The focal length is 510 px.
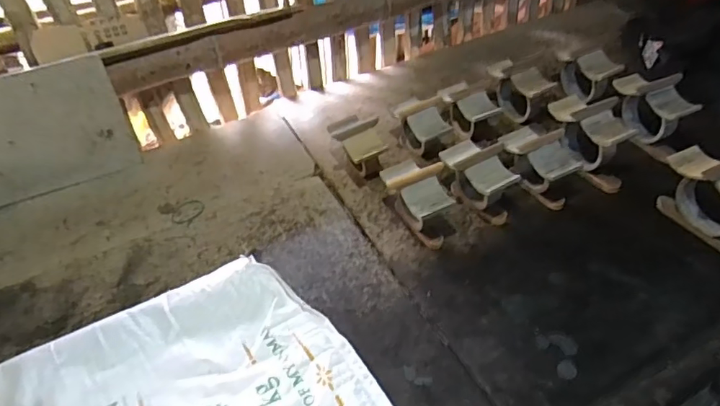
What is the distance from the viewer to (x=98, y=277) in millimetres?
697

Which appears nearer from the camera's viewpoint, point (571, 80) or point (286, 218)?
point (286, 218)

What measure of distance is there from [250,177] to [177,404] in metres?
0.395

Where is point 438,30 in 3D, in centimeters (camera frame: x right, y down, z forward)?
(16.9, -36.8, 110.4)

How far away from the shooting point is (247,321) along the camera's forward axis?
0.592 meters

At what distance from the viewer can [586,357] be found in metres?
0.516

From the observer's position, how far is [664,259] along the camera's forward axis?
1.985 feet

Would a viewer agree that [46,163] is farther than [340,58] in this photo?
No

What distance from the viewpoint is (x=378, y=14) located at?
0.958 meters

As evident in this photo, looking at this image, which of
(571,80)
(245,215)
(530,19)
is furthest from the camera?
(530,19)

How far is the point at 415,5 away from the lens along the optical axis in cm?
100.1

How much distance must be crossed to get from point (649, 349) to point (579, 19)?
2.791ft

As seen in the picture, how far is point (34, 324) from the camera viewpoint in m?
0.649

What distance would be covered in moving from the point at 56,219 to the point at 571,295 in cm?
75.2

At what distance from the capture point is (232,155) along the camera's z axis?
0.889 meters

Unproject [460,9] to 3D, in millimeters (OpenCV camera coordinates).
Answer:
(219, -416, 1113)

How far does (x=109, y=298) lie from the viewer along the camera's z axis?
671 millimetres

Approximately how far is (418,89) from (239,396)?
2.144ft

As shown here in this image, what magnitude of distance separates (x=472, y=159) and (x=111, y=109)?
0.565 meters

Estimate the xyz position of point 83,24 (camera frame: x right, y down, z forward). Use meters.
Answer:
(-0.415, -0.268, 0.807)

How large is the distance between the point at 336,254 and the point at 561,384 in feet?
1.028

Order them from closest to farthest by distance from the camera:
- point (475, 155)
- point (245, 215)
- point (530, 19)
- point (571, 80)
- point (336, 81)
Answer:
point (475, 155) → point (245, 215) → point (571, 80) → point (336, 81) → point (530, 19)

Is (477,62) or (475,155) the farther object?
(477,62)
